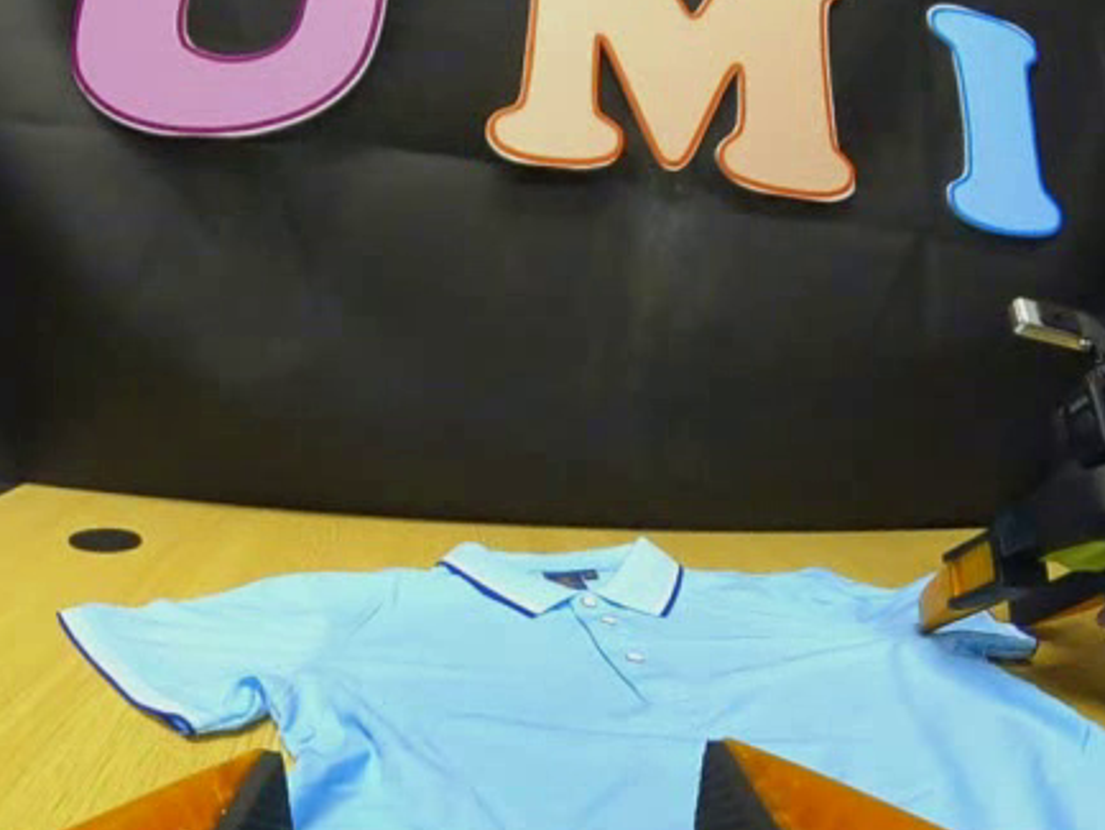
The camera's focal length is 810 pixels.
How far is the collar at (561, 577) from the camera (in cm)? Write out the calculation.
Actual span: about 14.6 cm
Endpoints: (463, 577), (680, 577)
Span in pixels = 680 - 463 = 217 px
Distance = focal length * actual span / span in pixels = 810 * 14.6 / 217 = 54.5 cm
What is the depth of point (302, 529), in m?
0.625
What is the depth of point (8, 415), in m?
0.620
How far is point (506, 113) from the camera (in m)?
0.615
